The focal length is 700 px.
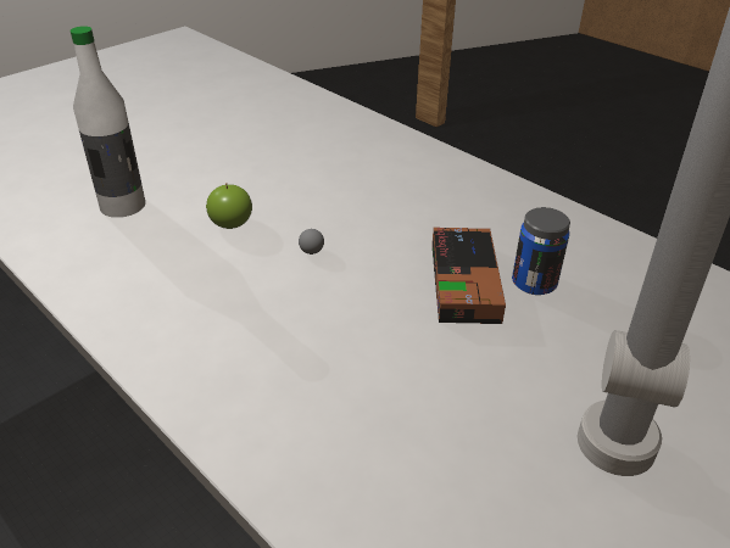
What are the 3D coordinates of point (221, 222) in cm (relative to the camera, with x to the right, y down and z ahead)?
(-22.8, -8.2, 111.3)

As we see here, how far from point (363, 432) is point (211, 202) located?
0.48 metres

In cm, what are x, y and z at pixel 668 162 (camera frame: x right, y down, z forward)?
(112.1, -41.2, 260.5)

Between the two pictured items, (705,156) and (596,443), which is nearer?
(705,156)

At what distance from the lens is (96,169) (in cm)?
111.4

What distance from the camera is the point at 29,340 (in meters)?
1.83

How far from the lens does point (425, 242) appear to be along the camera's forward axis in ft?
3.68

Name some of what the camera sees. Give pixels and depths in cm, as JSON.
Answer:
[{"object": "box", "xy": [467, 277], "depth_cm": 99.6}, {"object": "bottle", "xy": [105, 133], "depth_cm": 107.3}, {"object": "ball", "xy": [311, 241], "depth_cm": 106.7}, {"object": "jar", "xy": [541, 251], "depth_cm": 96.8}]

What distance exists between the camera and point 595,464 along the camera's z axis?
787mm

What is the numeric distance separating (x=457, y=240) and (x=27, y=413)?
3.809ft

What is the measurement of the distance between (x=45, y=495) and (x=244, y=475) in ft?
3.00

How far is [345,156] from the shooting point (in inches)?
52.63

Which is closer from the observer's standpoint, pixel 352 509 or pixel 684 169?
pixel 684 169

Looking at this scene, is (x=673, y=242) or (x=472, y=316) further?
(x=472, y=316)

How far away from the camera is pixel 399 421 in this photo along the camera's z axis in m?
0.84

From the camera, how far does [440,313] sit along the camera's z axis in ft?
3.16

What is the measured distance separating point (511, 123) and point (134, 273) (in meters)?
2.11

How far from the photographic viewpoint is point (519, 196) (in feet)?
4.04
